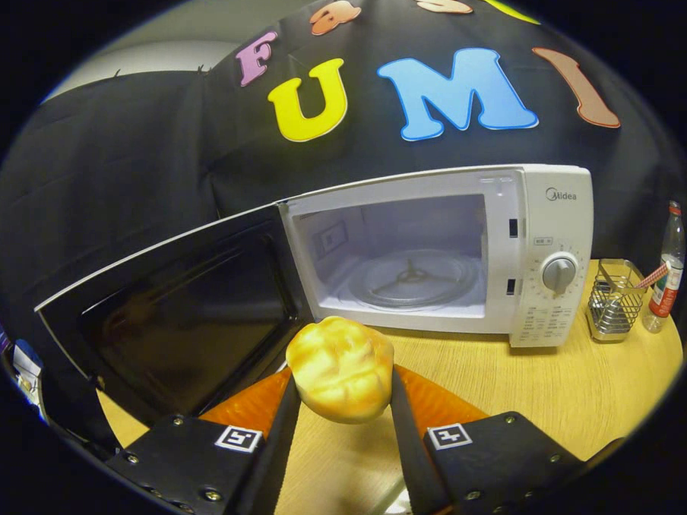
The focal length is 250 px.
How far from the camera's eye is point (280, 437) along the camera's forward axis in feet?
0.220

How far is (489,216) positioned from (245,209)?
0.902 meters

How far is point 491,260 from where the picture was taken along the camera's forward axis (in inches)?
9.38

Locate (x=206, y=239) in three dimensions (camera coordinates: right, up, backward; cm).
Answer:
(-13.5, 2.2, -21.9)

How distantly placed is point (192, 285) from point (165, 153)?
0.992 metres

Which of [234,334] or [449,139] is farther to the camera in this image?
[449,139]

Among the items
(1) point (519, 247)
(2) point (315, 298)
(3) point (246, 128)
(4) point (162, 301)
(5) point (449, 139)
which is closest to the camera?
(4) point (162, 301)

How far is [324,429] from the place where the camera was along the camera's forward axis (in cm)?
20.2

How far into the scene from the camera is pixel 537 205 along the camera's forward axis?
0.168 m

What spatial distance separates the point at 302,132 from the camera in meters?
0.662

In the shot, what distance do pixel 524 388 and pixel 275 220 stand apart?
0.394 meters

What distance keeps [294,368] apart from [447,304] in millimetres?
254

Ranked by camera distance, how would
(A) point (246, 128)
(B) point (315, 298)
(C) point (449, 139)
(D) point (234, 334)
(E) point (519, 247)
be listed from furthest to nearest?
(A) point (246, 128), (C) point (449, 139), (B) point (315, 298), (D) point (234, 334), (E) point (519, 247)

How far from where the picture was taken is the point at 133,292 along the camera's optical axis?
0.142 metres

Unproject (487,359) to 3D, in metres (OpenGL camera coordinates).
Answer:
(0.176, -0.140, -0.242)

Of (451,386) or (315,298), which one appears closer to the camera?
(451,386)

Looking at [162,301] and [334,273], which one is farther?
[334,273]

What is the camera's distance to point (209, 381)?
0.199m

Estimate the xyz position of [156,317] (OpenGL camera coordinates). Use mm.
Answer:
(-158, -55, -161)

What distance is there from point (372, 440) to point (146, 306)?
0.252 metres

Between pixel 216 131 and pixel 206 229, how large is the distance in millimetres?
955

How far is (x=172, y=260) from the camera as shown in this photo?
0.596 feet

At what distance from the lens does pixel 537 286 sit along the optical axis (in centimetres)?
19.4
